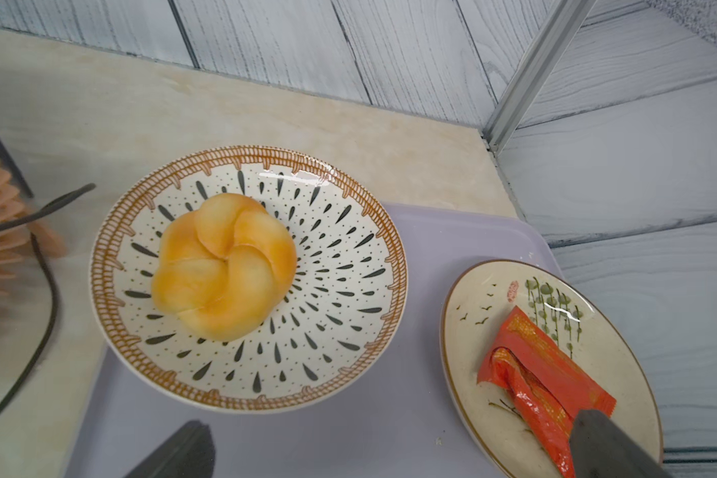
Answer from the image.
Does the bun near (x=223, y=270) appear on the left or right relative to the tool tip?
My answer: left.
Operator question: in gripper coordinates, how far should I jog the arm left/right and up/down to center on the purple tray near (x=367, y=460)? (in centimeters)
To line the gripper up with the purple tray near (x=367, y=460) in its own frame, it should move 0.5 cm to the left and 12.2 cm down.
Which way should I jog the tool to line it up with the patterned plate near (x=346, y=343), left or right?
For the patterned plate near (x=346, y=343), it's left.
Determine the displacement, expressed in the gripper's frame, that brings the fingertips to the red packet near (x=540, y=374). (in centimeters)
Using the gripper's own axes, the move from the fingertips to the red packet near (x=540, y=374) is 11.7 cm to the right, 10.6 cm down and 11.4 cm forward.
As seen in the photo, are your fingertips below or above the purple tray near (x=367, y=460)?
In the photo, the fingertips are above the purple tray near (x=367, y=460).
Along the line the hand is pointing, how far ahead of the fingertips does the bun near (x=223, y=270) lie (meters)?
That'd be 0.116 m.
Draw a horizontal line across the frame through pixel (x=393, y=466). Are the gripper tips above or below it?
The gripper tips appear above pixel (x=393, y=466) in the frame.
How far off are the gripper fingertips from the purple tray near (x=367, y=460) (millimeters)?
139 mm away.
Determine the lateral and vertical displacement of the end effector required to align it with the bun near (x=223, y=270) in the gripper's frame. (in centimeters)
The alignment correction needed for the bun near (x=223, y=270) in the gripper frame is 9.5 cm to the left and 2.7 cm down.
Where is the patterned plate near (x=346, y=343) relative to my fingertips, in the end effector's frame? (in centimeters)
The gripper should go 2.0 cm to the left, 7.7 cm down and 11.1 cm forward.
